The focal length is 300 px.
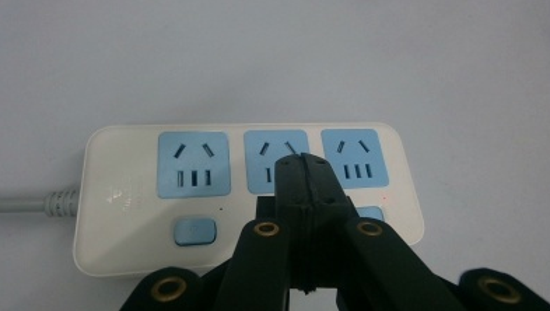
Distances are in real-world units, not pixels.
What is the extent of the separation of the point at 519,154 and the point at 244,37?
0.22m

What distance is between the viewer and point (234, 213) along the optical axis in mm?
142

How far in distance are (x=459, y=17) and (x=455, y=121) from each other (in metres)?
0.11

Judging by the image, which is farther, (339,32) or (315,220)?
(339,32)

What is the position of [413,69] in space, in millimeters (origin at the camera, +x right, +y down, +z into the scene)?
(109, -68, 241)

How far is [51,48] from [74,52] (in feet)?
0.05

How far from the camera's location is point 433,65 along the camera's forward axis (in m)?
0.25

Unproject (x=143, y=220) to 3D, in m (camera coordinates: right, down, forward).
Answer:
(-0.059, 0.029, 0.134)

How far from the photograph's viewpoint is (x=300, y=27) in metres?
0.24

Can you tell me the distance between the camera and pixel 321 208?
0.242 ft

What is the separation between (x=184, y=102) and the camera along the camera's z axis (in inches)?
7.66

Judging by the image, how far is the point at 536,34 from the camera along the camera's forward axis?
28.5 centimetres

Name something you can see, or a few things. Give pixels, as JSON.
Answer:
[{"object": "grey cord", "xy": [9, 202]}]

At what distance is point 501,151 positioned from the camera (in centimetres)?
22.5

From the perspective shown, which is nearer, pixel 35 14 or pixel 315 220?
pixel 315 220

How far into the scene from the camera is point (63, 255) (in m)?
0.15

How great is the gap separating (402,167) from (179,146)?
0.394 ft

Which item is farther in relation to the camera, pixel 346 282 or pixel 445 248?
pixel 445 248
